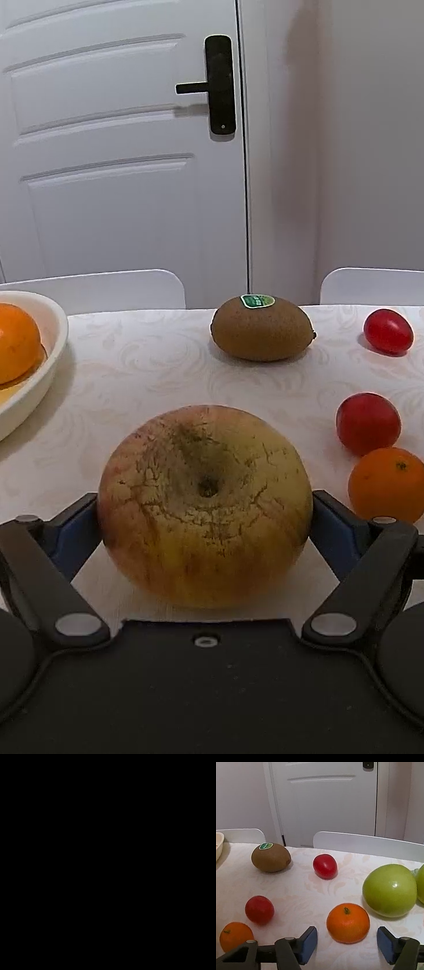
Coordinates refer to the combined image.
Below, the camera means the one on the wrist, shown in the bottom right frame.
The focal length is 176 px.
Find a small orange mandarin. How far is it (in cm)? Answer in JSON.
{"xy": [347, 922], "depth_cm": 14.5}
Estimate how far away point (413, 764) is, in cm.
57.9
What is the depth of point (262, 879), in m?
0.228
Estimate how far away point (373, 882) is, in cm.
16.0
